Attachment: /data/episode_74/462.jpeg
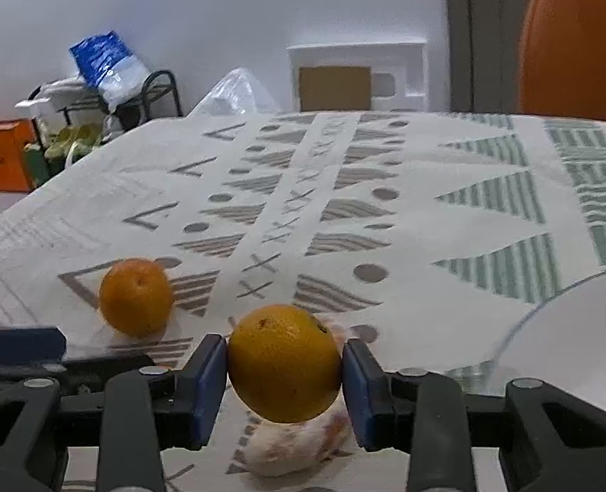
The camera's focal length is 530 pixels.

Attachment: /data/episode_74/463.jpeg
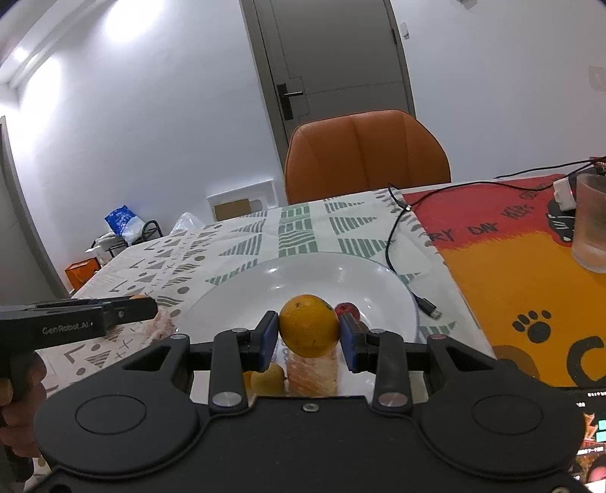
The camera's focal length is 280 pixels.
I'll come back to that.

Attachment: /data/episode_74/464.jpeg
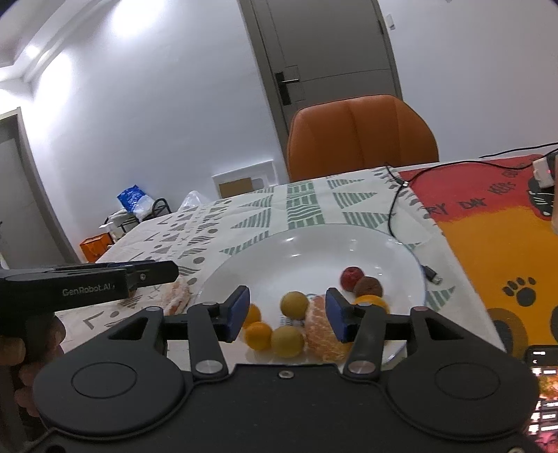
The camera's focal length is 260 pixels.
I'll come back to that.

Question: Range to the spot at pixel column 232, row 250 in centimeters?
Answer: I'd estimate 38cm.

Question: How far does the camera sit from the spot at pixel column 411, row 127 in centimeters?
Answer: Somewhere near 70cm.

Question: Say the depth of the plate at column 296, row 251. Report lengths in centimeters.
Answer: I'd say 30cm.

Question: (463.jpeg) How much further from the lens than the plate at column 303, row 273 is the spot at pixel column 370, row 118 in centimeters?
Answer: Roughly 49cm farther from the camera.

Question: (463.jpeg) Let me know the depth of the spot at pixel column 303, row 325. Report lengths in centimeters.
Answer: It's roughly 12cm from the lens.

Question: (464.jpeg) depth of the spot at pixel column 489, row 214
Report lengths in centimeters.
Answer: Roughly 29cm from the viewpoint.

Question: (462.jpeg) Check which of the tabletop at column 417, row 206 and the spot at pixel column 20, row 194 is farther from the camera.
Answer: That would be the spot at pixel column 20, row 194.

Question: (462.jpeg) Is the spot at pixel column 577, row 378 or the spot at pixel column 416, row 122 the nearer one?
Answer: The spot at pixel column 577, row 378 is closer.

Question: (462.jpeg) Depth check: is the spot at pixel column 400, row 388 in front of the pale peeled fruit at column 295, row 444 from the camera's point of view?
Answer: yep

